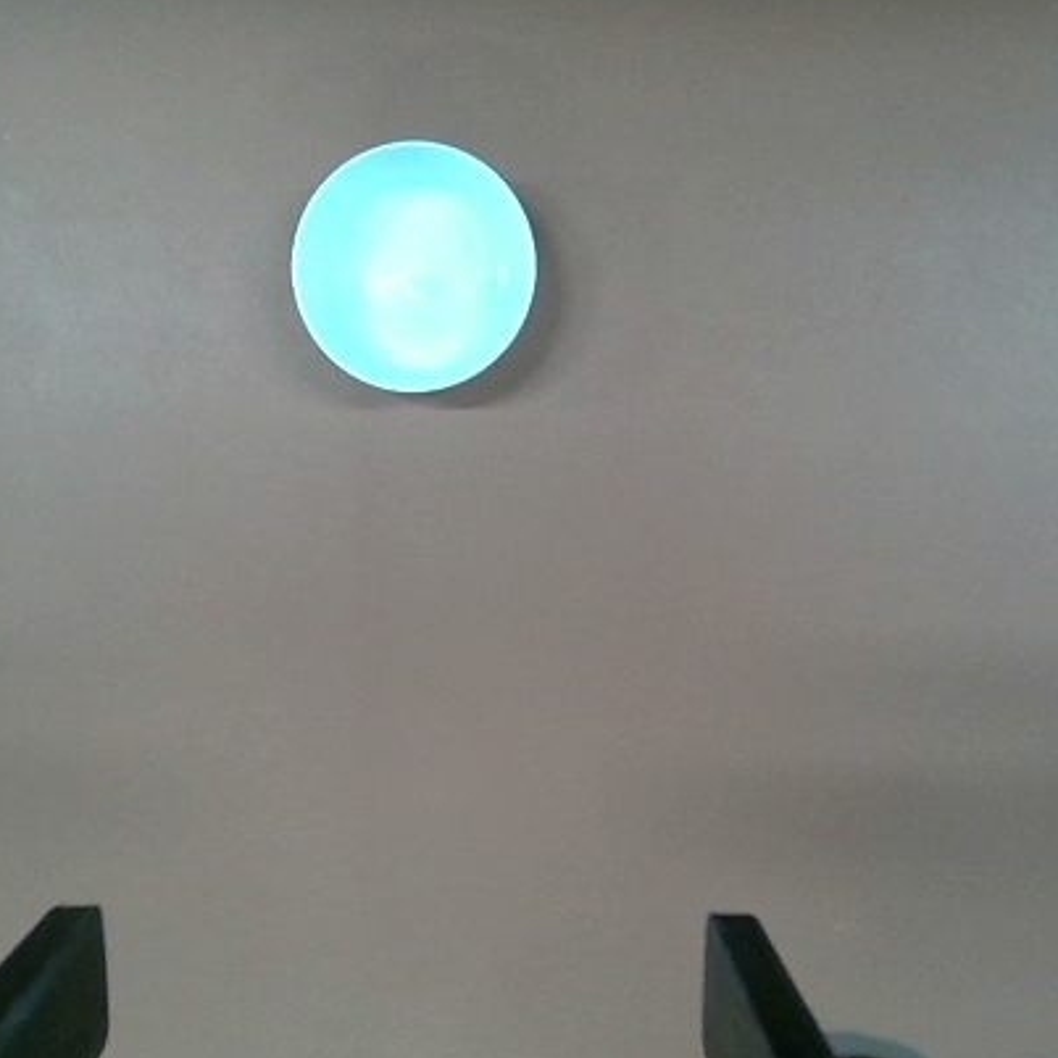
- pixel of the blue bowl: [411, 275]
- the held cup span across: not in frame
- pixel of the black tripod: no black tripod in this image
